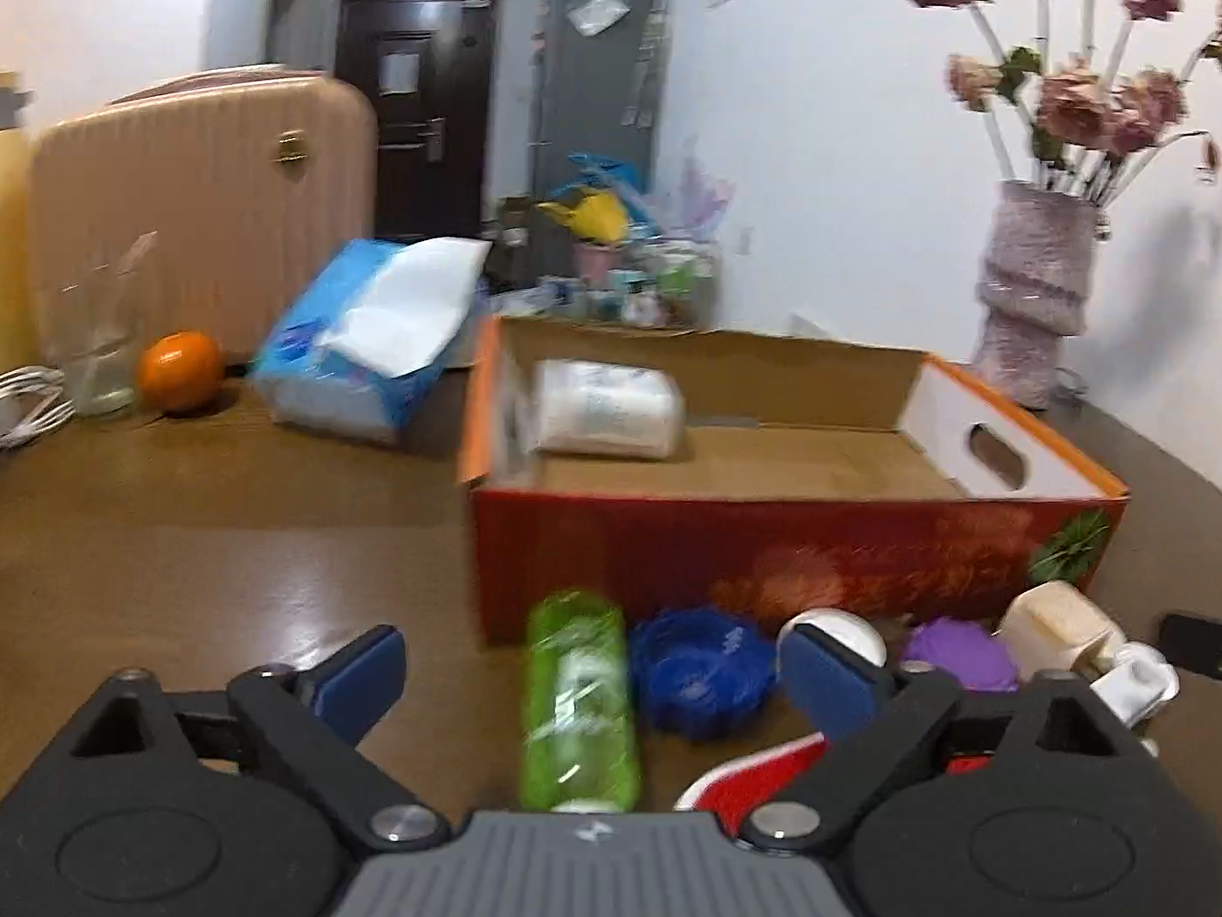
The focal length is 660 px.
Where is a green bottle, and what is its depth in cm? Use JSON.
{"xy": [580, 715], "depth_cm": 18.3}
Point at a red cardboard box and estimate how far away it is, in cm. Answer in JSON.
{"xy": [776, 554], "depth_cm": 23.9}
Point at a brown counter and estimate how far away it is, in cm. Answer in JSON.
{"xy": [165, 519], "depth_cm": 29.0}
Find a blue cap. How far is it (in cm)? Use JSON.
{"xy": [702, 676], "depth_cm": 21.6}
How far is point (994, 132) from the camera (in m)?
0.83
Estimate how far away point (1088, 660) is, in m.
0.22
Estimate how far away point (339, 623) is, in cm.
24.6
